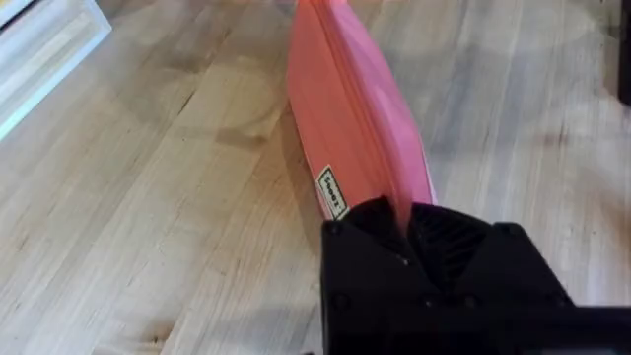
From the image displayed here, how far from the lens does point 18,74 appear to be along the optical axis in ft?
1.12

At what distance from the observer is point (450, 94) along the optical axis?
13.33 inches

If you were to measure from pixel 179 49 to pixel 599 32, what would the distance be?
431 millimetres

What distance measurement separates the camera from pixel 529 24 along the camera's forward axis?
1.225 ft

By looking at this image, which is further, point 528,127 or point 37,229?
point 528,127

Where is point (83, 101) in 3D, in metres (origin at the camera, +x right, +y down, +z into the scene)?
(-0.220, -0.077, 0.345)

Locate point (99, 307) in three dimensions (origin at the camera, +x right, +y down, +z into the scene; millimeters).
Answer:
(-159, 94, 268)

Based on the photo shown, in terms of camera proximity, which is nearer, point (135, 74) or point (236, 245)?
point (236, 245)

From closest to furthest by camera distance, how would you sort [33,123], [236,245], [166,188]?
[236,245]
[166,188]
[33,123]

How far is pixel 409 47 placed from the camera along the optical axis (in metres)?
0.36

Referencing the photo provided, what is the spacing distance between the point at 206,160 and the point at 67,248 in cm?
12.8

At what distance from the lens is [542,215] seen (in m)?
0.29

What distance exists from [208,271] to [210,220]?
4.1 centimetres

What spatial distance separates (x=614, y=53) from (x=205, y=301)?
0.45 m

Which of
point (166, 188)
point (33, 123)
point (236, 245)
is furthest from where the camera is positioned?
point (33, 123)

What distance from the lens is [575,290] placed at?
26.5 cm

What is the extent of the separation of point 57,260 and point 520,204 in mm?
373

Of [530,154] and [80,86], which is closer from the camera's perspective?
[530,154]

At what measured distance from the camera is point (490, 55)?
0.36 m

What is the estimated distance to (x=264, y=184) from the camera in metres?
0.30

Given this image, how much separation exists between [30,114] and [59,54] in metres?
0.07

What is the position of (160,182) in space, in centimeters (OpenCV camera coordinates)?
(-13.1, 0.1, 30.8)

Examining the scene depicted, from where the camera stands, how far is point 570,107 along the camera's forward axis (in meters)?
0.33
